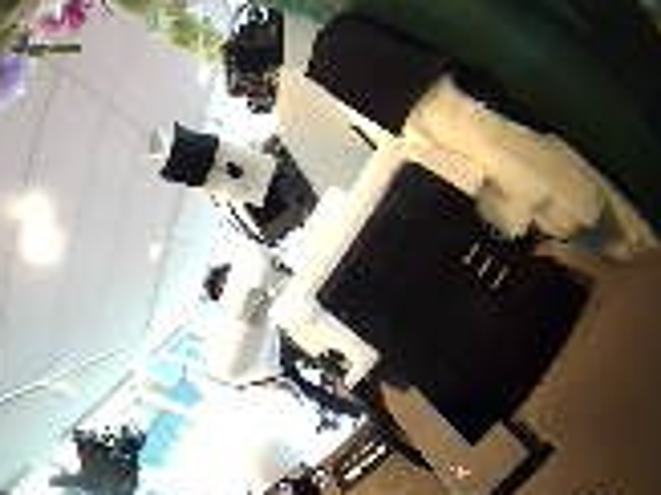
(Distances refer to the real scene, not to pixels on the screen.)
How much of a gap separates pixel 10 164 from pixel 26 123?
251 mm

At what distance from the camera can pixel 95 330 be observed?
6.790 ft

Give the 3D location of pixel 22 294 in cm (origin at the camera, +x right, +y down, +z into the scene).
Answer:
(-182.5, 26.0, 119.7)

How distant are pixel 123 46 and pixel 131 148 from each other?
0.819 meters

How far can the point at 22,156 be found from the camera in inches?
40.91

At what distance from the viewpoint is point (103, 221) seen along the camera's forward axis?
1.915 metres

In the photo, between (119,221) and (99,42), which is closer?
(99,42)

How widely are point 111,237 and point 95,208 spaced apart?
35.9cm

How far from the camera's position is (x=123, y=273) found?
7.773 ft

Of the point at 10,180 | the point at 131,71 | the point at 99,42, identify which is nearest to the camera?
the point at 10,180

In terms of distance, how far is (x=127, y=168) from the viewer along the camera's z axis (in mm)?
2093

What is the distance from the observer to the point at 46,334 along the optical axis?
4.793 ft

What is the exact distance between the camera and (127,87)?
5.958 feet

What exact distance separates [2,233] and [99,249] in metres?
0.954

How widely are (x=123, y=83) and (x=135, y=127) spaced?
0.406m

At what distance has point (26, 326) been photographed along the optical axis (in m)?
1.255

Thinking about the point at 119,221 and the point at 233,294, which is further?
the point at 119,221

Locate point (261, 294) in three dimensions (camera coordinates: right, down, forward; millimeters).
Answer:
(-77, 53, 345)

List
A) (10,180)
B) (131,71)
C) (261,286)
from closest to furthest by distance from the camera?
(261,286)
(10,180)
(131,71)

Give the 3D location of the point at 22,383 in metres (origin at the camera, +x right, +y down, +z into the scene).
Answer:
(-2.039, 0.960, 1.237)

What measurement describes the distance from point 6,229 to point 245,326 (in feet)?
5.706

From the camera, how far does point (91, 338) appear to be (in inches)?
80.29
